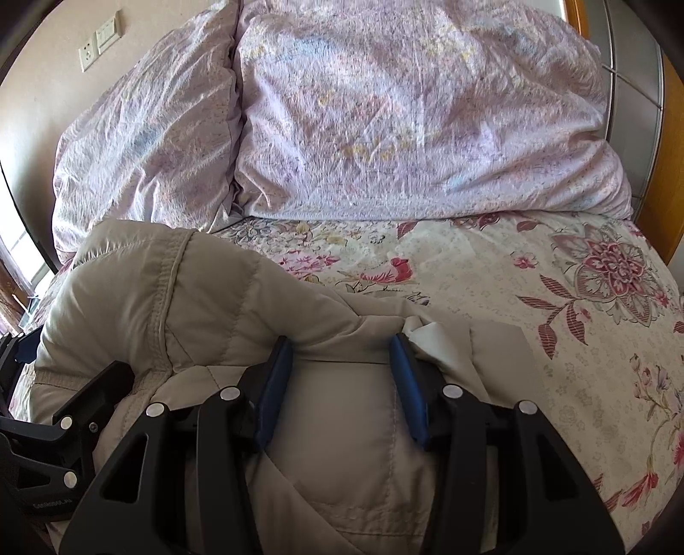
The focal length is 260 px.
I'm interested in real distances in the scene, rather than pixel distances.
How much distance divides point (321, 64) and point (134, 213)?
0.334 m

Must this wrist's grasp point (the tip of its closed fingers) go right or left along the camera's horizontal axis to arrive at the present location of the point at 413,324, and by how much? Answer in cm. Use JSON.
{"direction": "right", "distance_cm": 3.4}

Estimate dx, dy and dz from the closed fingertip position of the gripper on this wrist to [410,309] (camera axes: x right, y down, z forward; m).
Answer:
(0.036, -0.020, 0.008)

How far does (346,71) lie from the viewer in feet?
0.675

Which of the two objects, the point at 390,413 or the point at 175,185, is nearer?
the point at 390,413

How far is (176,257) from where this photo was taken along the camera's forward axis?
0.107m

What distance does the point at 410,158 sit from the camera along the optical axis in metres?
0.241

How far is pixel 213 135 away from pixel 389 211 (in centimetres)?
23.7

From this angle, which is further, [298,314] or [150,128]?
[150,128]

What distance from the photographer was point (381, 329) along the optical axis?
121 mm

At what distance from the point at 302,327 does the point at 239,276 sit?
0.037 m

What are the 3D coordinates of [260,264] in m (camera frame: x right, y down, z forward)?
(-0.038, -0.007, 0.122)

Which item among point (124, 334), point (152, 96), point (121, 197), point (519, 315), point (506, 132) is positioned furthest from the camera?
point (121, 197)

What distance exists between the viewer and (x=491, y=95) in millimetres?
184

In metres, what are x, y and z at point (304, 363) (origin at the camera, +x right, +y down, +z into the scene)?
(-0.017, 0.041, 0.119)

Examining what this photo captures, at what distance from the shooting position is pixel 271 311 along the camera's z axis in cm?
11.4

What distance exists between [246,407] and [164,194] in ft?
1.040

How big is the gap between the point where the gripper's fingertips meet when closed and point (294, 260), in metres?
0.131

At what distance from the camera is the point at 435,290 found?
0.627 feet

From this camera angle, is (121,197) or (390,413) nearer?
(390,413)

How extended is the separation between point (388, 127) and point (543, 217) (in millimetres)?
205

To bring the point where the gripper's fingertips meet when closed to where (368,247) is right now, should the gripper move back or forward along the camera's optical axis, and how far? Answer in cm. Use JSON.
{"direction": "forward", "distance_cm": 10.7}

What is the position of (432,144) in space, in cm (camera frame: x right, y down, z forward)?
(9.2, -13.4, 22.8)

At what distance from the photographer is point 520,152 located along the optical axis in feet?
0.662

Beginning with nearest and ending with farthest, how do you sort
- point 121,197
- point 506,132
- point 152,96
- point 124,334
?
point 124,334 < point 506,132 < point 152,96 < point 121,197

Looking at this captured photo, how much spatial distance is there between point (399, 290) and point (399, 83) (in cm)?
19.6

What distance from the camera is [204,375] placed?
9.6 centimetres
